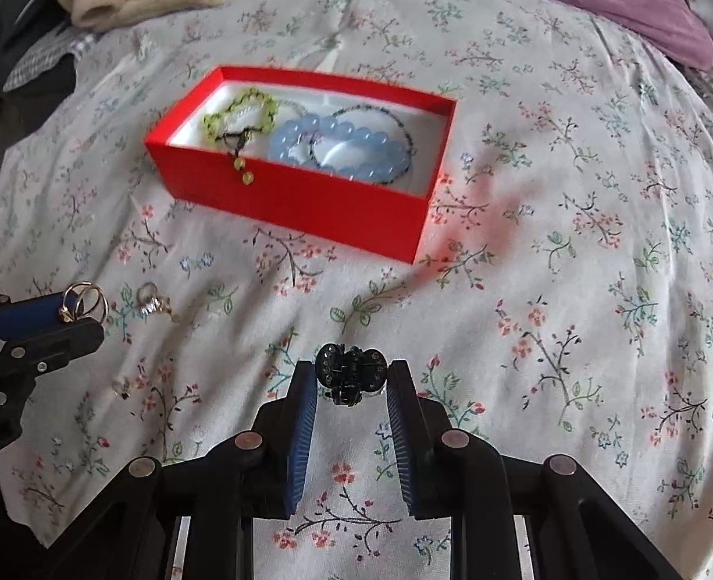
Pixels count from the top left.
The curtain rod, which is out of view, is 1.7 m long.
How far is it from the surface at x=133, y=214 over to the charm located at x=152, y=303?
=> 7.5 centimeters
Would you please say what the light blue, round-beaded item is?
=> A beaded bracelet
Is the separation between the charm located at x=152, y=303 and the camera under 30 centimeters? Answer yes or no.
=> Yes
Looking at this photo, is the surface at x=484, y=8 farther from the camera than the surface at x=133, y=214? Answer yes or no.
=> Yes
What is the depth separation between the small black hair clip located at x=350, y=369 and the surface at x=584, y=268, the farther of the two?
=> 6.2 centimeters
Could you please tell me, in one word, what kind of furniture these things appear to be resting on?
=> Bed
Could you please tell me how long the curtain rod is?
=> 1.7 m
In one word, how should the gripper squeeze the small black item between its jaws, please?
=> Gently
